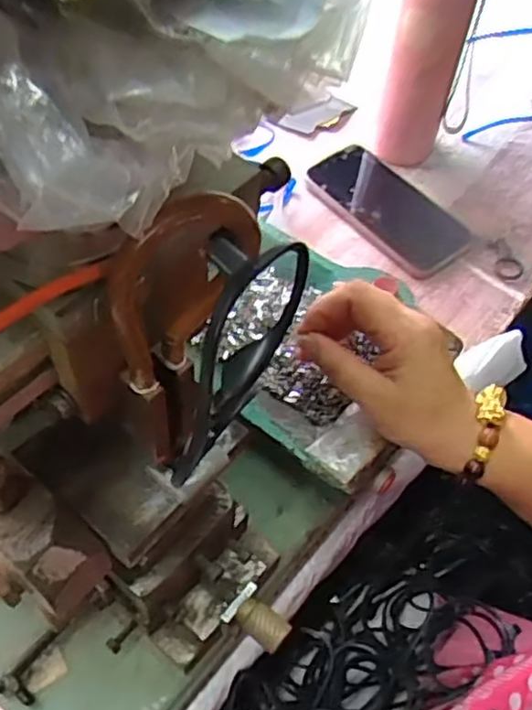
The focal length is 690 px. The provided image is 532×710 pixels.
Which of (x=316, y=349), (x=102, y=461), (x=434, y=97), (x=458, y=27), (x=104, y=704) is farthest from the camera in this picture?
(x=434, y=97)

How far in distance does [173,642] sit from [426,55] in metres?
0.523

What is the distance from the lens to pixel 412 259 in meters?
0.625

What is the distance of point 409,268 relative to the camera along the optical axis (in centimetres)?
62.0

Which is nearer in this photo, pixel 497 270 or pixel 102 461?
pixel 102 461

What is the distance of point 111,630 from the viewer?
1.249ft

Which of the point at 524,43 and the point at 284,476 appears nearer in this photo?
the point at 284,476

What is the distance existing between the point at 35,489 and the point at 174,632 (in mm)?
142

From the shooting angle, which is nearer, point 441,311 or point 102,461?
point 102,461

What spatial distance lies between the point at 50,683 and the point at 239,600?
0.376ft

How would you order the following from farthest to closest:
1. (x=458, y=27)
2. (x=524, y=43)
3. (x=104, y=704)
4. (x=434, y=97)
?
(x=524, y=43) → (x=434, y=97) → (x=458, y=27) → (x=104, y=704)

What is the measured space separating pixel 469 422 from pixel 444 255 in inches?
9.98

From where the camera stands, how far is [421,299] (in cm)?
60.7

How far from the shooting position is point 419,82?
0.646 meters

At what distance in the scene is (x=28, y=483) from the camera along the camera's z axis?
277 mm

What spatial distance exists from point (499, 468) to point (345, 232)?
301 mm

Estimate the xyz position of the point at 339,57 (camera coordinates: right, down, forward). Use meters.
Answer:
(0.015, -0.062, 0.146)

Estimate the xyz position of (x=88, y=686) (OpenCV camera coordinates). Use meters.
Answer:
(-0.097, 0.181, 0.367)

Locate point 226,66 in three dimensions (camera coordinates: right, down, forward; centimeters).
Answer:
(-0.8, -5.7, 13.8)

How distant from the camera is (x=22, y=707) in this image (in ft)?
1.176

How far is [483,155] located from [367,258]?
0.194 meters

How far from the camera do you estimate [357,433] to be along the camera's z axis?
17.10 inches

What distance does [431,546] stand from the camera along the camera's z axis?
2.129 feet
